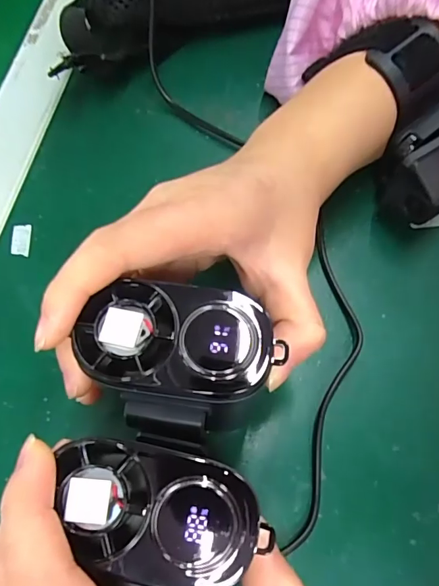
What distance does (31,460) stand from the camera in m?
0.115

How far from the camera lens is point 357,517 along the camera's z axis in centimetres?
18.8

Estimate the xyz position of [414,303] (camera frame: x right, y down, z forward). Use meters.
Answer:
(0.103, 0.010, 0.241)

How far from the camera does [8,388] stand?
0.213m

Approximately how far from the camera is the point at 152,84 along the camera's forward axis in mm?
301

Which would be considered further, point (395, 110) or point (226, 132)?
point (226, 132)

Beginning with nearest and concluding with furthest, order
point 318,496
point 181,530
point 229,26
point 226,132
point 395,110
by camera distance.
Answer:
point 181,530, point 318,496, point 395,110, point 226,132, point 229,26

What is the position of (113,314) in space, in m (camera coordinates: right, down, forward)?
(-0.036, 0.010, 0.145)

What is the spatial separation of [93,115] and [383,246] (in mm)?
196

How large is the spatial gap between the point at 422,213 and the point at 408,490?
13.6cm

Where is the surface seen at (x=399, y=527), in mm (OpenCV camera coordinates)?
(81, 108, 187)

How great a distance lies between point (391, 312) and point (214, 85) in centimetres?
18.5

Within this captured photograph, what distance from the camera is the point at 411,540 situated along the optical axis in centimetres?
18.5

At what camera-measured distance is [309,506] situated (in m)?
0.190

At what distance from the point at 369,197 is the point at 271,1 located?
14.7 centimetres

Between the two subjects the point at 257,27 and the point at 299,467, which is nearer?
the point at 299,467

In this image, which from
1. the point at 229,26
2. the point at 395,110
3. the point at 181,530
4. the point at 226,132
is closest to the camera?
the point at 181,530

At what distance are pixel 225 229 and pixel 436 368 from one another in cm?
13.8

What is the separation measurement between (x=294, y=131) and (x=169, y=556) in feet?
0.590

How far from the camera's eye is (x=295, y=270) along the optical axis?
7.00 inches

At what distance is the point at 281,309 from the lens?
0.559ft

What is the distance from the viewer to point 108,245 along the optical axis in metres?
0.141
